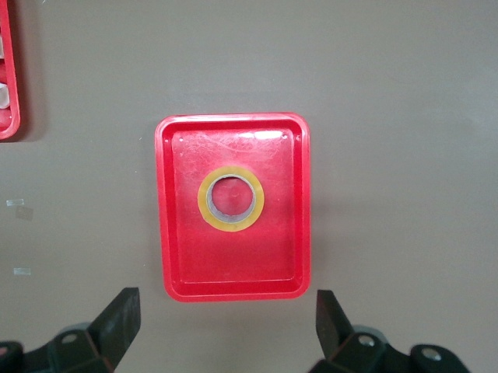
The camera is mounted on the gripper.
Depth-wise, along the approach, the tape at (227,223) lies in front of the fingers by 34cm.
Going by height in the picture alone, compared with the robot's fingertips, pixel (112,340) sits lower.
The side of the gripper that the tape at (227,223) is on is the left.
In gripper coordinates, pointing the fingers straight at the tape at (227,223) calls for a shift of 3cm to the left and 4cm down.
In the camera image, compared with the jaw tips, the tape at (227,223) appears higher.
